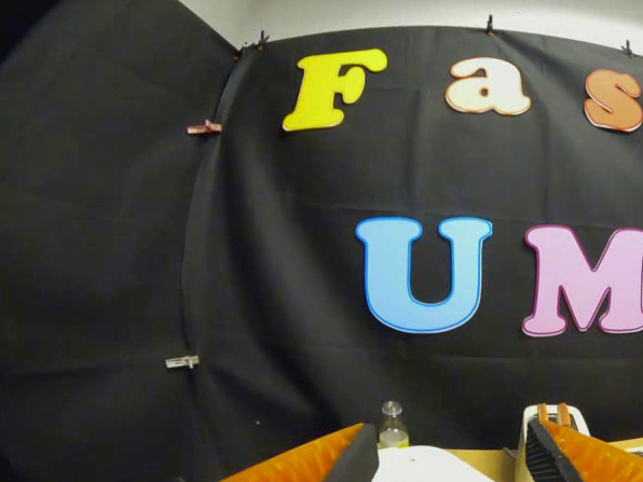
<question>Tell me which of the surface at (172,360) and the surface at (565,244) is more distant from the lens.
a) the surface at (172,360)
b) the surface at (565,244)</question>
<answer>a</answer>
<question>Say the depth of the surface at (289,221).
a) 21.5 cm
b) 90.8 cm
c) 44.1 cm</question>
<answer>b</answer>
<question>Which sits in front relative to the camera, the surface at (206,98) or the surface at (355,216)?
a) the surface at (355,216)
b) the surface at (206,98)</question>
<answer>a</answer>
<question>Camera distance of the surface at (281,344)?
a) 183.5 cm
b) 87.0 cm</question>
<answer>b</answer>
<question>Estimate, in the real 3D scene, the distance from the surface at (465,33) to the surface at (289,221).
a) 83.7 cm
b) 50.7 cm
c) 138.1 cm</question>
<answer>a</answer>
